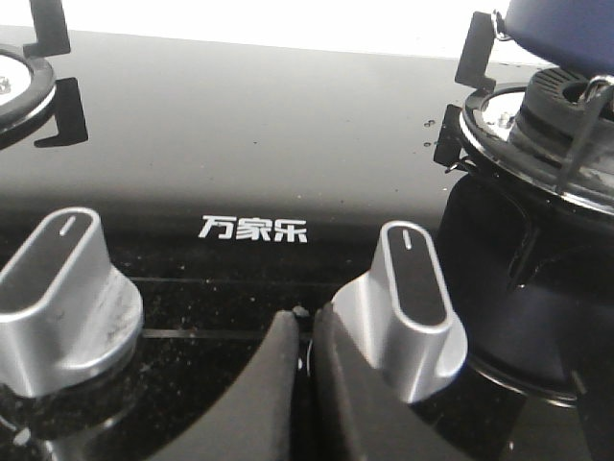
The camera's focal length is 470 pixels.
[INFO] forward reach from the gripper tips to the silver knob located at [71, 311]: 1.9cm
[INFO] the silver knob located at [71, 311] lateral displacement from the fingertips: left 6.5cm
